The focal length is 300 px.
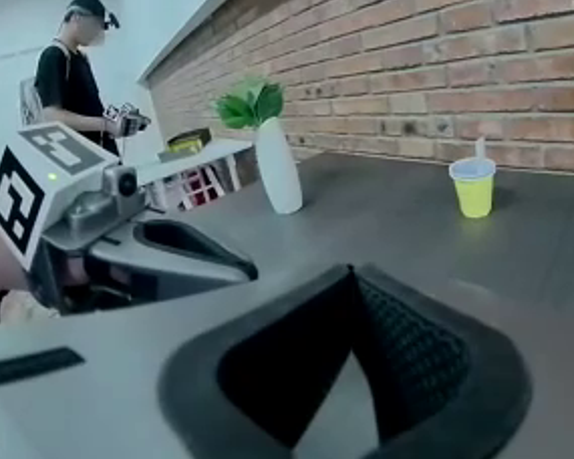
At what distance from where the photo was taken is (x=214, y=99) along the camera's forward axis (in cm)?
175.2

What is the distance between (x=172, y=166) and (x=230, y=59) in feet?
1.970

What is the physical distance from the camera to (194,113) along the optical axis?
88.28 inches

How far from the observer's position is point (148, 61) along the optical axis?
2.429 m

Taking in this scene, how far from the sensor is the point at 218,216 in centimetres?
77.2

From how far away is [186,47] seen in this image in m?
1.853

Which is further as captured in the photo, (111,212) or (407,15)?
(407,15)

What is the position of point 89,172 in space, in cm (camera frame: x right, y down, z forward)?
(-14.3, -3.2, 20.9)

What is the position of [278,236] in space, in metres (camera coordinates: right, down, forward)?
(-0.015, 0.013, 0.604)

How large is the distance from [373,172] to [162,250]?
63.3 centimetres

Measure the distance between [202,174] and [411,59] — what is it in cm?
161.0

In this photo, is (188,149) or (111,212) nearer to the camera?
(111,212)

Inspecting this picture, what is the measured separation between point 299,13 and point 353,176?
0.570m

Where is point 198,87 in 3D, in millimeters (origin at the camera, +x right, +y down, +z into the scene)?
(-643, -922, 1934)

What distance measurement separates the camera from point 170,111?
298.0 centimetres

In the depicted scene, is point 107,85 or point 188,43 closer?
point 188,43

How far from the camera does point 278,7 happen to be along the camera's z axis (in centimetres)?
87.3

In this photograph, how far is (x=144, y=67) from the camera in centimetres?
267.8

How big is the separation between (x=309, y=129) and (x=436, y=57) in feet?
1.920

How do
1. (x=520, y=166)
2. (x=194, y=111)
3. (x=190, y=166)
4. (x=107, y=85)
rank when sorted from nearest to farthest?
(x=520, y=166)
(x=190, y=166)
(x=194, y=111)
(x=107, y=85)

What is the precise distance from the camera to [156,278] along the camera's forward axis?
201mm

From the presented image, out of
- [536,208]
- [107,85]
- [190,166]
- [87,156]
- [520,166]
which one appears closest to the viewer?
[87,156]

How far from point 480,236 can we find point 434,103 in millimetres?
360
